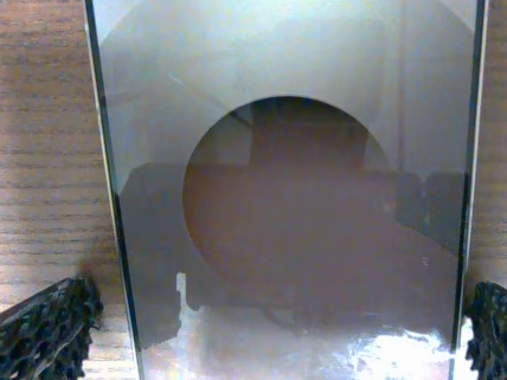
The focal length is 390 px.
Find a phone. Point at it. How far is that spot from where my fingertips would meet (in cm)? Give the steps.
Where the fingertips would meet: at (287, 303), depth ≈ 9.5 cm
Phone: at (289, 62), depth ≈ 7.6 cm
Ahead = object depth - fingertip depth = 7.6 - 9.5 = -1.9 cm
Right of the fingertips ≈ 0.1 cm
Down from the fingertips ≈ -5.4 cm
Straight-line distance = √(ahead² + right² + down²) = √((-1.9)² + 0.1² + (-5.4)²) = 5.7 cm
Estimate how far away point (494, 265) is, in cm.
9.7
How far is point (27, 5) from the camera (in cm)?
8.3
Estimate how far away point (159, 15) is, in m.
0.074
